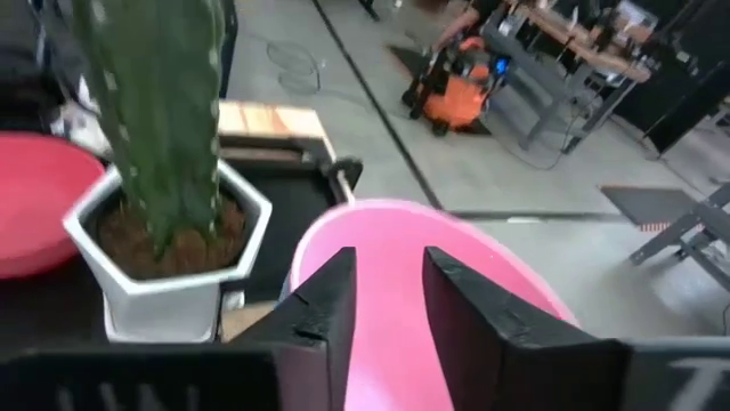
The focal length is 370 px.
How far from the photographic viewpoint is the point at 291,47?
274.1cm

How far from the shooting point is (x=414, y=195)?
2.025 metres

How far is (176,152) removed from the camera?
218mm

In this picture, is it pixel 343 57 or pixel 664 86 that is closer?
pixel 343 57

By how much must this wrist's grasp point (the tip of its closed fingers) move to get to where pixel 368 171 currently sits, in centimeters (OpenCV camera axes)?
(1.3, -21.1, 192.2)

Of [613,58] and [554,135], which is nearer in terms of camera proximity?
[613,58]

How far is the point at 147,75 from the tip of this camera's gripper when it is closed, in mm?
155

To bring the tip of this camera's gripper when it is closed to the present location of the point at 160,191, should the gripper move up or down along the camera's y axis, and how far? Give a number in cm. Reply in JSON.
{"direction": "up", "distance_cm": 2.9}

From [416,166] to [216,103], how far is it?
2070 mm

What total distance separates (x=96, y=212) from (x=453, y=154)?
236.7cm

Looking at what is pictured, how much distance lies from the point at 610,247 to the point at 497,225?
874 millimetres

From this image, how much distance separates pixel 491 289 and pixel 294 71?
264.9 cm

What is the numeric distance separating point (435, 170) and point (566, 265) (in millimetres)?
911

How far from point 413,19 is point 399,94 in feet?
6.327

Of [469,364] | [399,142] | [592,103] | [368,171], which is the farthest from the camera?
[592,103]

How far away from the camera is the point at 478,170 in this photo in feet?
8.016

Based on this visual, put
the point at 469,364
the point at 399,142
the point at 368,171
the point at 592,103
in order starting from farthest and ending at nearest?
the point at 592,103 → the point at 399,142 → the point at 368,171 → the point at 469,364

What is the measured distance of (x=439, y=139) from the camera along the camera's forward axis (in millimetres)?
2536

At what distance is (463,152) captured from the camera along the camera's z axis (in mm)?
2538

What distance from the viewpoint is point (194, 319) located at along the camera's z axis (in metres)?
0.300

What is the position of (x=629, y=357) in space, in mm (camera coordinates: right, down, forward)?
(27, 15, 38)

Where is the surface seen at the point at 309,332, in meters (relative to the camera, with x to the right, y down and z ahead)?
(-0.009, 0.021, 0.061)

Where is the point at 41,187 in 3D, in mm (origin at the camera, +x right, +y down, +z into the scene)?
(-327, -20, 372)

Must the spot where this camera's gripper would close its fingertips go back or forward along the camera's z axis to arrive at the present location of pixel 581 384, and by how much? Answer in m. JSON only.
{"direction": "back", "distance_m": 0.065}

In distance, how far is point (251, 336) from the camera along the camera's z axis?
0.199ft

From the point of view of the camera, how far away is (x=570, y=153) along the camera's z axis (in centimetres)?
316.0

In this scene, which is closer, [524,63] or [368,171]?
[368,171]
